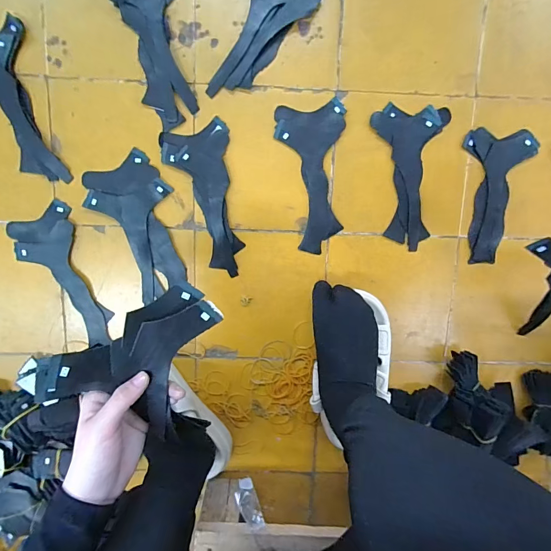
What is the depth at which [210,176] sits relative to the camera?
50.1cm

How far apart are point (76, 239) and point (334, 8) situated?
0.48 metres

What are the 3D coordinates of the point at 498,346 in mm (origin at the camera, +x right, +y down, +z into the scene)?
(361, 115, 569)

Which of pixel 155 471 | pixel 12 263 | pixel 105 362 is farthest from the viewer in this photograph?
pixel 12 263

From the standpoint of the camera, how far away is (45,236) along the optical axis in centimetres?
50.6

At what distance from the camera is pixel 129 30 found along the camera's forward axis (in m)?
0.47

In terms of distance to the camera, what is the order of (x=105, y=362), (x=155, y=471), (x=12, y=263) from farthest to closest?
(x=12, y=263) → (x=155, y=471) → (x=105, y=362)

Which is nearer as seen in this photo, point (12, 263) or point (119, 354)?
point (119, 354)

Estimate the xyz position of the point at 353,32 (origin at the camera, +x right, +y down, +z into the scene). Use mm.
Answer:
(107, -332, 481)

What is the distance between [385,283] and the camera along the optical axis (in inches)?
21.42

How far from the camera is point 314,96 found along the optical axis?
1.620 ft

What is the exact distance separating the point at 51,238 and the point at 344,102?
46.2 centimetres

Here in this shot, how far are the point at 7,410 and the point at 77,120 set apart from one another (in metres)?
0.42

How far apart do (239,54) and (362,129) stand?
196 mm

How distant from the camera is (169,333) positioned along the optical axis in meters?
0.32

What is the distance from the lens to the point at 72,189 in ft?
1.63

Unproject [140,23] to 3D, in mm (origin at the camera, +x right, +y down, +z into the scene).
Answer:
(-177, -331, 461)

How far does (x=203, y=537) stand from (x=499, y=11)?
2.713 ft

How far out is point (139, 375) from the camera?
318 mm

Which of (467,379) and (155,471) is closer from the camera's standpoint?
(155,471)

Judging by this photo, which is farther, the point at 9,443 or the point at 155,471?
the point at 9,443

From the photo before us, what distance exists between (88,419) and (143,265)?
25.7 cm

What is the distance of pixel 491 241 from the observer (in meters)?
0.53
